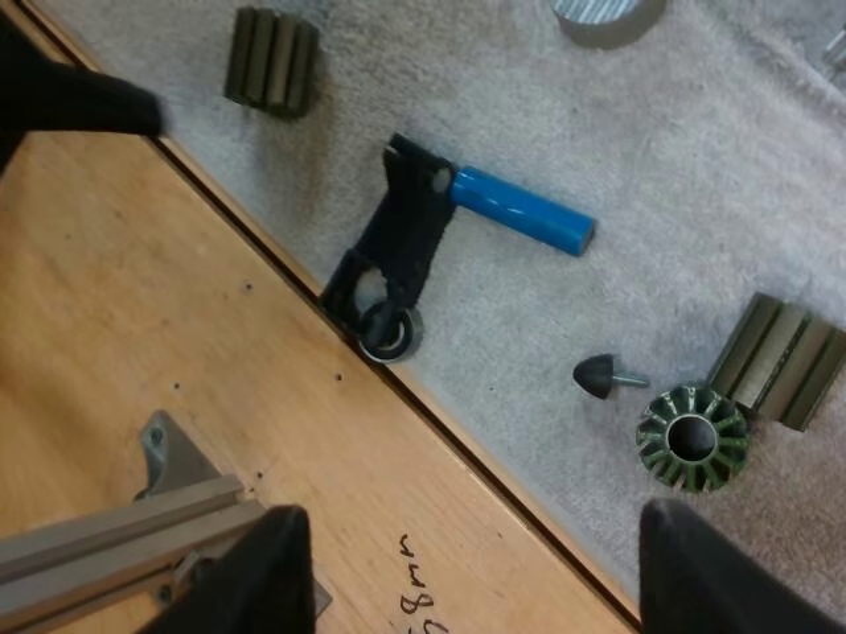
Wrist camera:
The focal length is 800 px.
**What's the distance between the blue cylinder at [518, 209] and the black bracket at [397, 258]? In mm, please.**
approx 62 millimetres

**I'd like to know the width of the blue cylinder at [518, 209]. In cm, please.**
About 1.7 centimetres across.

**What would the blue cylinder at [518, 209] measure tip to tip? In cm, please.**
Around 6.6 centimetres long.

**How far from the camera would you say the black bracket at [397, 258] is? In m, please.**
Roughly 0.375 metres from the viewpoint.

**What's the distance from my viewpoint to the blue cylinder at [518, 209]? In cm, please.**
35.1 centimetres, roughly.

